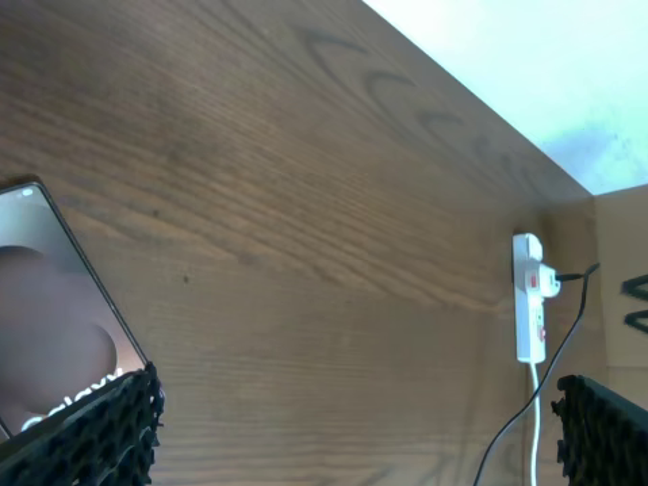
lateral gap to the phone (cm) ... 19.7 left
